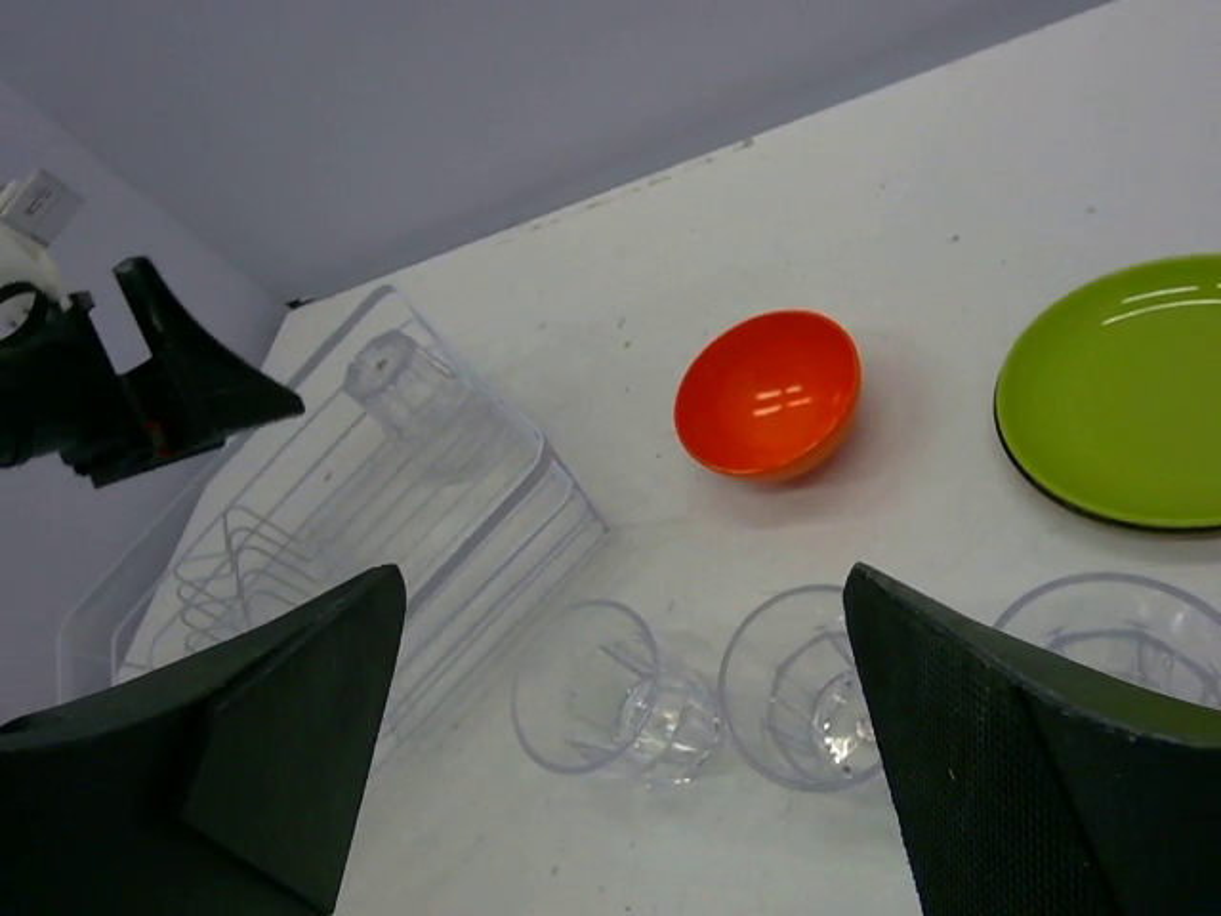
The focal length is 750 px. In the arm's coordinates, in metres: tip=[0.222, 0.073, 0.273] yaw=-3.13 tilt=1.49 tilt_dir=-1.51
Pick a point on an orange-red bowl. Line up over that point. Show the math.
Orange-red bowl: at (765, 405)
Spot straight below the gripper: (929, 793)
Offset right in the image ≈ -0.044 m
Offset up in the image ≈ 0.226 m
Image right, in the arm's axes = (cos(yaw), sin(yaw)) = (cos(-3.13), sin(-3.13)) = (-1.000, -0.012)
Image up, in the arm's axes = (-sin(yaw), cos(yaw)) = (0.012, -1.000)
Move = offset right × image right + offset up × image up = -0.044 × (-1.000, -0.012) + 0.226 × (0.012, -1.000) = (0.047, -0.225) m
New position = tip + move = (0.222, 0.073) + (0.047, -0.225) = (0.269, -0.152) m
Length of the move = √(0.047² + (-0.225)²) = 0.230 m
Lined up already (within 0.02 m)? 0.230 ≥ 0.02, so no
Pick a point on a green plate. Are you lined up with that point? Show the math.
Green plate: at (1109, 386)
Spot straight below the gripper: (929, 793)
Offset right in the image ≈ 0.129 m
Offset up in the image ≈ 0.177 m
Image right, in the arm's axes = (cos(yaw), sin(yaw)) = (cos(-3.13), sin(-3.13)) = (-1.000, -0.012)
Image up, in the arm's axes = (-sin(yaw), cos(yaw)) = (0.012, -1.000)
Move = offset right × image right + offset up × image up = 0.129 × (-1.000, -0.012) + 0.177 × (0.012, -1.000) = (-0.127, -0.179) m
New position = tip + move = (0.222, 0.073) + (-0.127, -0.179) = (0.095, -0.106) m
Length of the move = √((-0.127)² + (-0.179)²) = 0.219 m
Lined up (within 0.02 m)? 0.219 ≥ 0.02, so no
